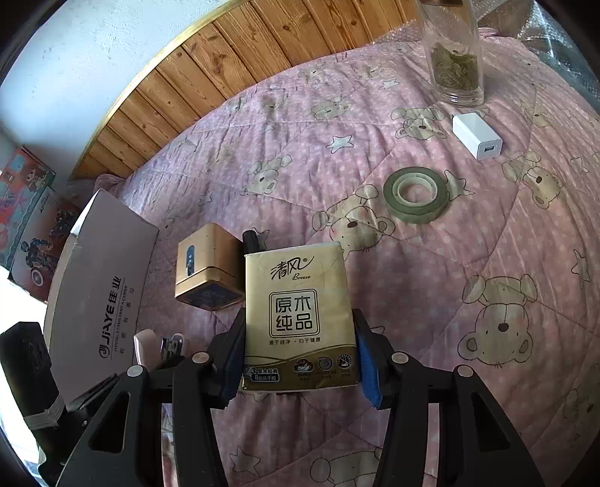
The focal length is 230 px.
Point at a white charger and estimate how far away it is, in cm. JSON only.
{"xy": [469, 127], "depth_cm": 13.3}
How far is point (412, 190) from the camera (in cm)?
15.2
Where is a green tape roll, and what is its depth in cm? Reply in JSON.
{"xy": [409, 212], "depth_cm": 14.5}
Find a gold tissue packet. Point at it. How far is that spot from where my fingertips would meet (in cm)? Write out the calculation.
Where the fingertips would meet: at (301, 317), depth ≈ 12.9 cm
Gold tissue packet: at (300, 342), depth ≈ 9.6 cm
Forward = object depth - fingertip depth = 9.6 - 12.9 = -3.3 cm
Right of the fingertips ≈ -0.1 cm
Down from the fingertips ≈ 0.2 cm
Straight-line distance = sqrt(forward^2 + right^2 + down^2) = sqrt((-3.3)^2 + (-0.1)^2 + 0.2^2) = 3.3 cm
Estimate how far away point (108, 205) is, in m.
0.23
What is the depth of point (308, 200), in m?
0.20
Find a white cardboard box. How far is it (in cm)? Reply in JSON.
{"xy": [105, 239], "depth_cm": 21.9}
